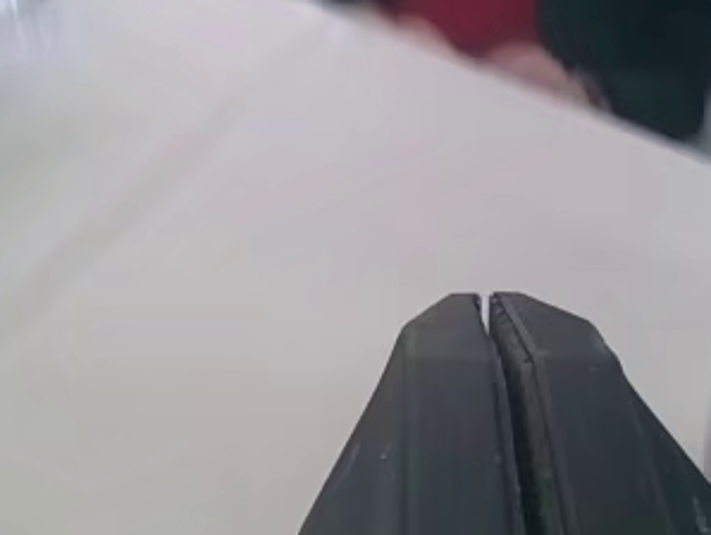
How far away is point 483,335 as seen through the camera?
8.1cm

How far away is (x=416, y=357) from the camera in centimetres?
7.8

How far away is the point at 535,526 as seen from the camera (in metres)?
0.063

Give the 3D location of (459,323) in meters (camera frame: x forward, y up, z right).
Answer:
(0.084, -0.005, 0.009)

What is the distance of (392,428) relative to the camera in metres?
0.071

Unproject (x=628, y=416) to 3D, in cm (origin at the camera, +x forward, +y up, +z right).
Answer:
(7.1, -1.1, 2.1)

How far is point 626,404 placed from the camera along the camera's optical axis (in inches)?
2.86

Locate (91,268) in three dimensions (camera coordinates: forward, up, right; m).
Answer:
(0.400, 0.000, -0.110)

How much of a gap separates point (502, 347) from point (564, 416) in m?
0.011

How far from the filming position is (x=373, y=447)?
0.072 metres

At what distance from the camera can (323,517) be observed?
0.232 feet

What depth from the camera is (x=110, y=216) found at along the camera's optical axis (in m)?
0.435

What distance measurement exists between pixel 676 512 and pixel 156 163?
444mm

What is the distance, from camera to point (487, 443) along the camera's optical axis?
68 millimetres
